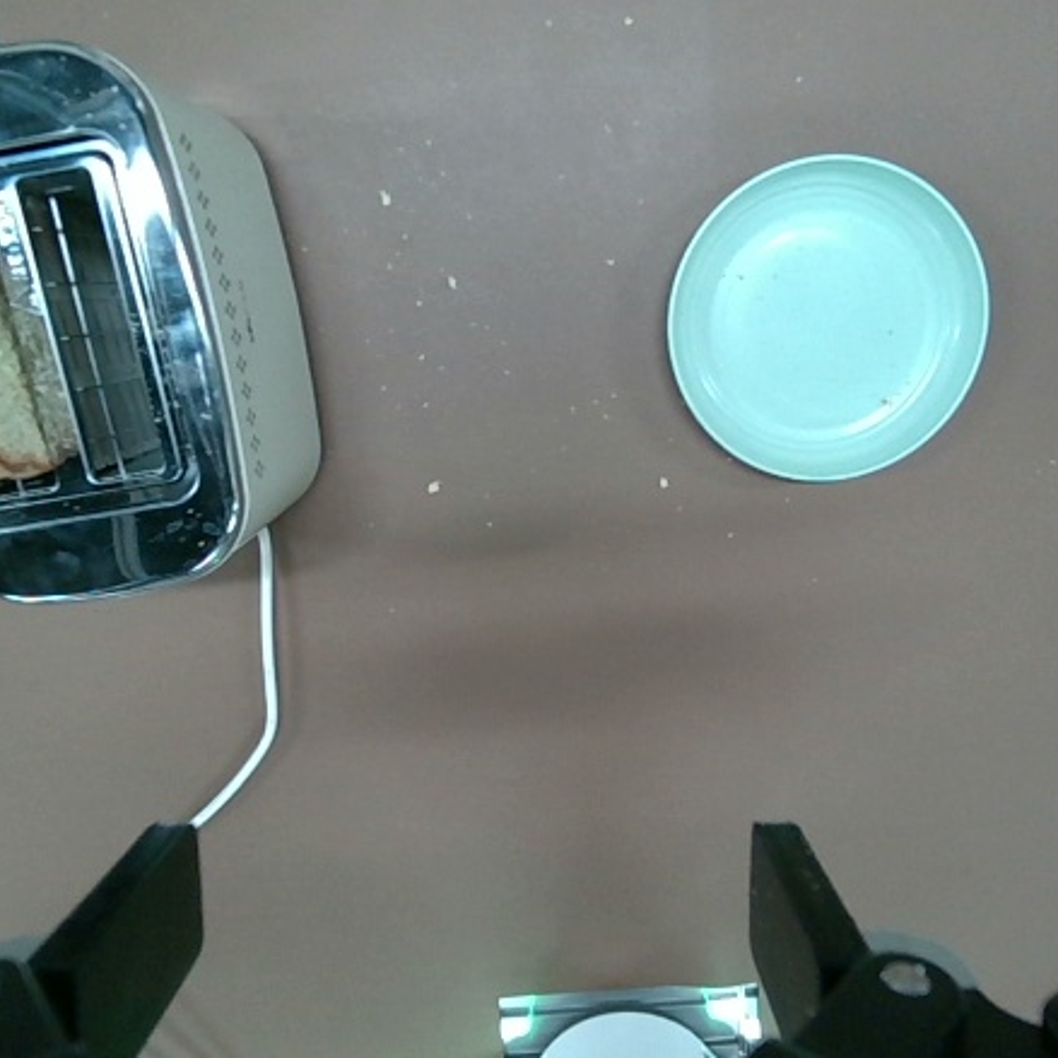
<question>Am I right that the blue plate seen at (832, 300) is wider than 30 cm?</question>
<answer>no</answer>
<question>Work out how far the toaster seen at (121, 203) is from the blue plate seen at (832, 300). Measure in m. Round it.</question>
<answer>0.41 m</answer>
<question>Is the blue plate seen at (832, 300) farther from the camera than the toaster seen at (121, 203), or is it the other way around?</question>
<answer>the blue plate</answer>
